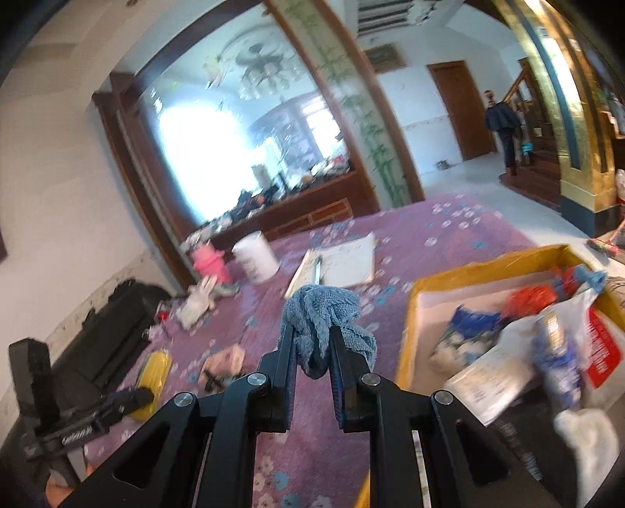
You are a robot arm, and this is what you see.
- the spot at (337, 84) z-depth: 99cm
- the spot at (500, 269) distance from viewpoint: 22cm
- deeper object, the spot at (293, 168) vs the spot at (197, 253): the spot at (293, 168)
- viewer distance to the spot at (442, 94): 303cm
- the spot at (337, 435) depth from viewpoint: 19cm
